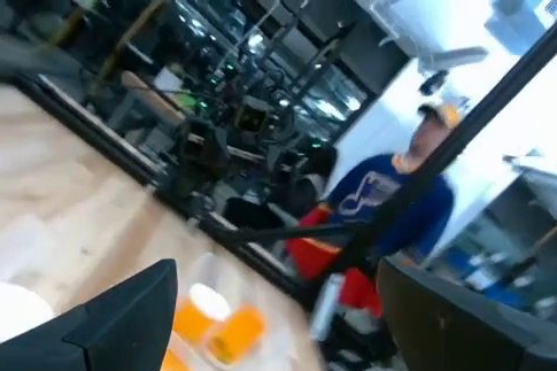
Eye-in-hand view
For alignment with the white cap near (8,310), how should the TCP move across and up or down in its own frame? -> Go 6.1 inches to the left and 3.0 inches down.
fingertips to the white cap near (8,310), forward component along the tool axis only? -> Around 3.6 inches forward.
